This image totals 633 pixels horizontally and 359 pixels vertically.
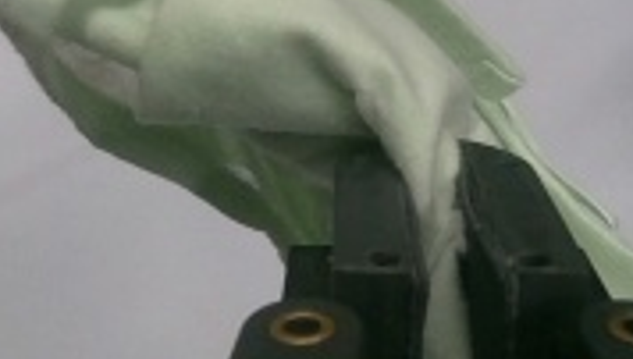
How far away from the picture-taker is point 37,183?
1.103ft

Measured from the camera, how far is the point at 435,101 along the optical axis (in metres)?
0.107

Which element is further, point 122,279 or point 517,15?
point 517,15

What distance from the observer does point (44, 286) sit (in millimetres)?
309

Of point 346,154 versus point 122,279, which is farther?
point 122,279

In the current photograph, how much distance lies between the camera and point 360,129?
0.107 meters

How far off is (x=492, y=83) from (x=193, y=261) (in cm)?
20.4

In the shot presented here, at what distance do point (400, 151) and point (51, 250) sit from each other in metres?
0.252

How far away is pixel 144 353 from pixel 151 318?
0.049 ft

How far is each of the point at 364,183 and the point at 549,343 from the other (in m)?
0.031

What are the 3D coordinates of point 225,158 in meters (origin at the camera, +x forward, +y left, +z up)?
(0.133, 0.015, 0.004)

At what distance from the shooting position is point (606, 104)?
16.66 inches

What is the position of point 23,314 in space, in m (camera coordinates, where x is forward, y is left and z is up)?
(0.301, 0.112, -0.052)

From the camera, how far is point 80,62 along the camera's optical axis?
0.114m

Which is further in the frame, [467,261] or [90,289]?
[90,289]

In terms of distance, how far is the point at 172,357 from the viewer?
30.0cm

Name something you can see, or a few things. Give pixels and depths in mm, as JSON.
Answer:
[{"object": "pale green cloth", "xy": [254, 47], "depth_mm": 101}]

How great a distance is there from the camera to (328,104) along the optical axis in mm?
105
